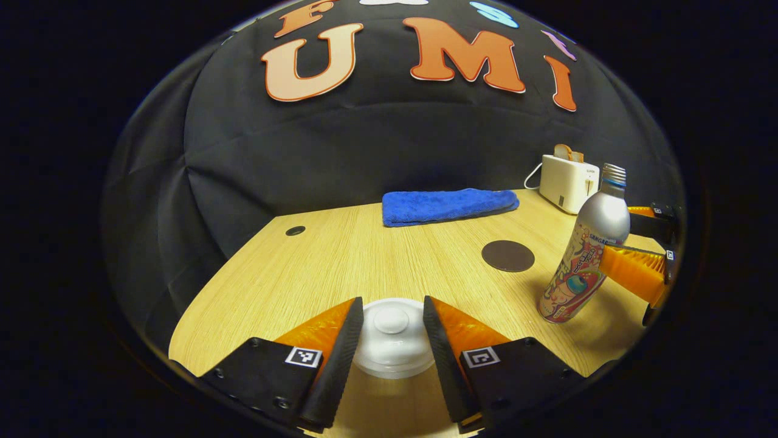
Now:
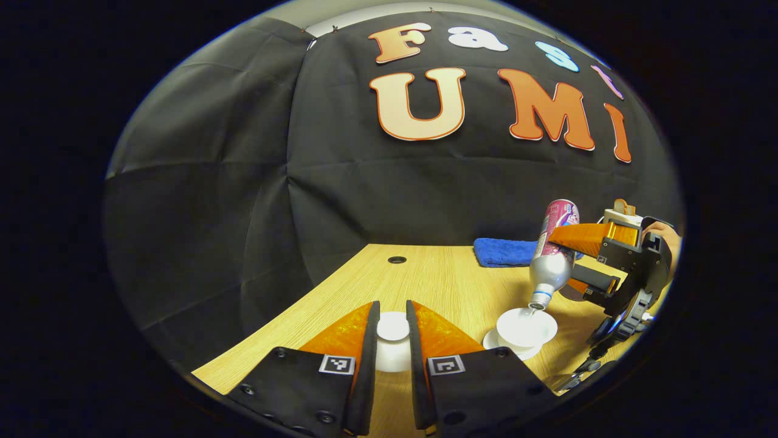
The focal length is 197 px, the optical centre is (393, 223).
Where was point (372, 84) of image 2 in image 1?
[263, 57]
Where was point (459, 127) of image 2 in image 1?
[348, 77]
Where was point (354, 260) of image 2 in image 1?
[254, 238]
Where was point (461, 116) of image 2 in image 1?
[351, 66]
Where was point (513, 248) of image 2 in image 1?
[427, 201]
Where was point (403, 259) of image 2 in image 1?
[302, 229]
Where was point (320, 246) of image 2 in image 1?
[230, 229]
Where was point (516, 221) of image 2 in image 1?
[429, 169]
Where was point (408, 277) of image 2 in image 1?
[299, 249]
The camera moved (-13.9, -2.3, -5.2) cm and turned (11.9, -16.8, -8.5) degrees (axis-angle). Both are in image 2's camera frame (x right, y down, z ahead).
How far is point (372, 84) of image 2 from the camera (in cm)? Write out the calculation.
In image 1: (263, 57)
Lens distortion: too large to triangulate
Estimated depth ≈ 53.2 cm
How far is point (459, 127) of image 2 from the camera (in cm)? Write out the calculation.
In image 1: (348, 77)
Lens distortion: too large to triangulate
Estimated depth ≈ 52.8 cm
